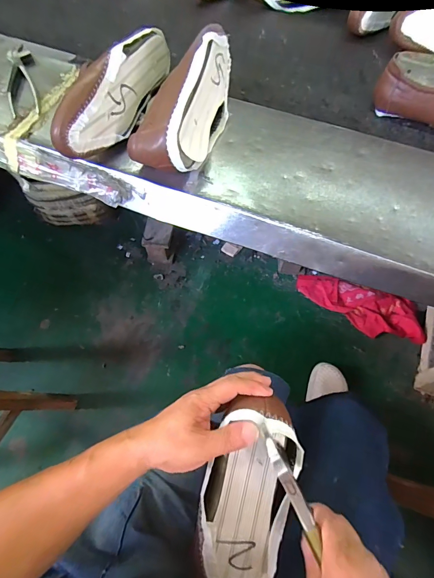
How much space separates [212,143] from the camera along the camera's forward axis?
1.724 feet

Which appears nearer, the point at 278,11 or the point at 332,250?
the point at 332,250

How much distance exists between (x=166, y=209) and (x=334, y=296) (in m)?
0.842

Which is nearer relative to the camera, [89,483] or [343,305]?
[89,483]

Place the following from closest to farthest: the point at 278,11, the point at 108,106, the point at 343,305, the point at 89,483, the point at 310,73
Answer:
the point at 89,483 → the point at 108,106 → the point at 310,73 → the point at 278,11 → the point at 343,305

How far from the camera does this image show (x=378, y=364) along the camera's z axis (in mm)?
1097

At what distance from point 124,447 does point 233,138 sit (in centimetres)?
45.1

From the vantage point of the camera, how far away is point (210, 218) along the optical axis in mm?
484

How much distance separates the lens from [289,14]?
772 mm

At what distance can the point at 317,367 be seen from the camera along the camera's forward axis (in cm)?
103.6

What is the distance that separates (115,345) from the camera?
110.7cm

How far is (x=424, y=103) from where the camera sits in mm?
576

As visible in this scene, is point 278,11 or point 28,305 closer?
point 278,11

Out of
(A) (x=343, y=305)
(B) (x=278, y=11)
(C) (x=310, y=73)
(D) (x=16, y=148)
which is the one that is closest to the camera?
(D) (x=16, y=148)

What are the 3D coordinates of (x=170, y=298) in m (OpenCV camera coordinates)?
(-0.162, 0.033, 1.181)

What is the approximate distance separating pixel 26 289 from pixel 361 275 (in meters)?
1.133

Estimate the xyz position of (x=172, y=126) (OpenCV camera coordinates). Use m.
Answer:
(-0.057, -0.212, 0.442)

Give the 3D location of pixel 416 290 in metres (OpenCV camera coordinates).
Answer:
(0.258, 0.001, 0.439)

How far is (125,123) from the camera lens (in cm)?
51.3

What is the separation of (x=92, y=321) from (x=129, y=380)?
0.781 ft

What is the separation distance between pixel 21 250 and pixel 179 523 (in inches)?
45.80

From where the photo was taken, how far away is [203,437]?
0.325m

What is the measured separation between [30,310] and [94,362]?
303 millimetres
